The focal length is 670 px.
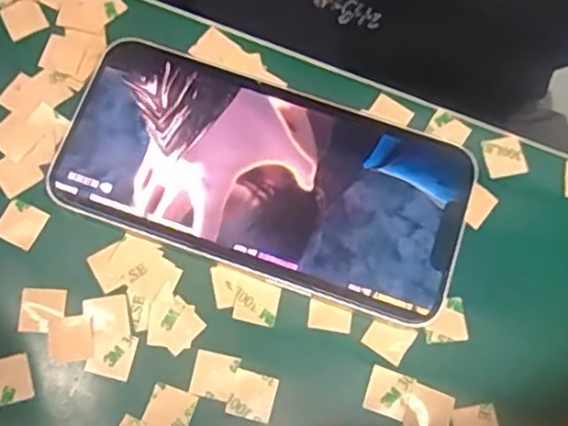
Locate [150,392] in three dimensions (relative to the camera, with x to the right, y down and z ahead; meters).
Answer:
(-0.045, 0.060, 0.225)

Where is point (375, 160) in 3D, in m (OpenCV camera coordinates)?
(0.033, -0.019, 0.248)

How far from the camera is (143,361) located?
0.747ft

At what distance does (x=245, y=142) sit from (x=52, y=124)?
0.073 m

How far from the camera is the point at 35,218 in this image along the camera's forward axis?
0.778 ft

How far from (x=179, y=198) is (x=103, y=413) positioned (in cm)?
7.7

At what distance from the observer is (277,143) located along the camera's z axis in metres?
0.247

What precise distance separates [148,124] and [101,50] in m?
0.039

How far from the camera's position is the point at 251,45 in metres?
0.265

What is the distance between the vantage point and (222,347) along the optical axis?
0.760ft

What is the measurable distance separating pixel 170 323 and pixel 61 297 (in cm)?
3.9

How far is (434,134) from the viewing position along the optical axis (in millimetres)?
265

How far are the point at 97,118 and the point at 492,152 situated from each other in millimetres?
150

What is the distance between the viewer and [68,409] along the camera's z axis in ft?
0.726

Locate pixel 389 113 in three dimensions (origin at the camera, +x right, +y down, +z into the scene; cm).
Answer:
(4.1, -3.9, 26.5)

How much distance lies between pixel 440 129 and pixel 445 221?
1.64 inches

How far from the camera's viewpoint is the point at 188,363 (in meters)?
0.229

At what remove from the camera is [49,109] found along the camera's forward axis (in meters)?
0.249
